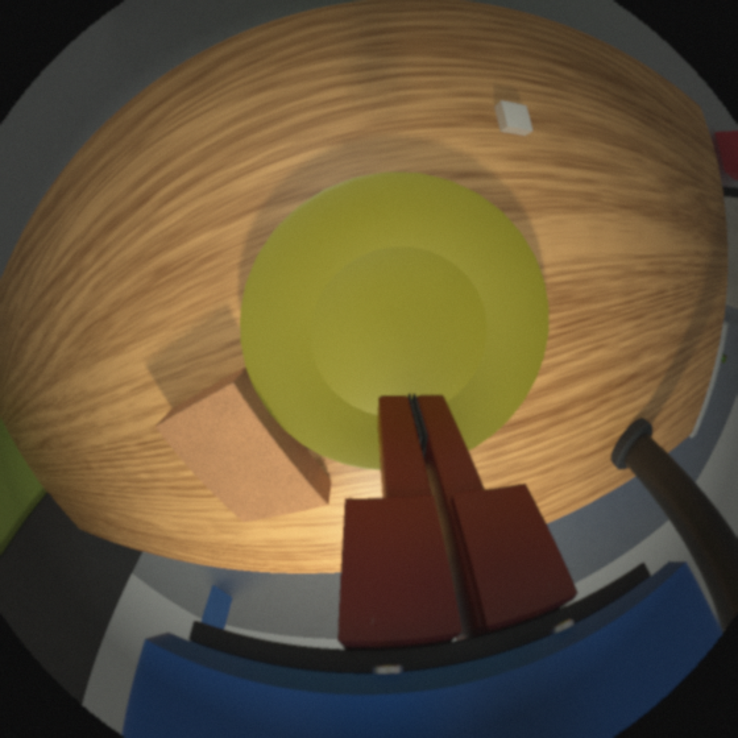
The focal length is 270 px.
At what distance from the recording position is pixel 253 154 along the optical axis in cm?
15.3

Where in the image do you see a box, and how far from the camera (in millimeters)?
[244, 452], 220 millimeters

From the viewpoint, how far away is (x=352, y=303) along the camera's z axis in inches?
7.92

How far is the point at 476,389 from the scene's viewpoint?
0.229 meters

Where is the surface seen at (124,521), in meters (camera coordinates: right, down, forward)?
(-0.543, 0.338, 0.369)

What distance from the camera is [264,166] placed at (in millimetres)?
158

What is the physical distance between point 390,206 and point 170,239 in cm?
18.6

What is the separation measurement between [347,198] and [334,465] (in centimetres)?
24.3

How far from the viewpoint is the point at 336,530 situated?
0.323 meters

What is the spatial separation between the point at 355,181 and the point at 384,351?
0.129 m

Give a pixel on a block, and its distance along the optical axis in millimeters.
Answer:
[513, 117], 128 millimeters

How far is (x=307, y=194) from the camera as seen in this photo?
17.0cm

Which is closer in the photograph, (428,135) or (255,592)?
(428,135)

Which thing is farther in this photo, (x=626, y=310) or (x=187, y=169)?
(x=626, y=310)

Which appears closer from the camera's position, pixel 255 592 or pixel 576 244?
pixel 576 244

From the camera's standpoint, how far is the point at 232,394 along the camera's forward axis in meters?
0.196

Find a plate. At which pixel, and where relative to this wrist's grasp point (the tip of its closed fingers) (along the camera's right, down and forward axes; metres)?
(392, 311), offset (-0.001, -0.062, 0.082)

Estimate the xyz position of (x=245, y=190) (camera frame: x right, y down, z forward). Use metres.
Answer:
(-0.094, -0.137, 0.165)

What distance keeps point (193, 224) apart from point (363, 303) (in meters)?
0.160

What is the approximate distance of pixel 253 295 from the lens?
18.2 centimetres
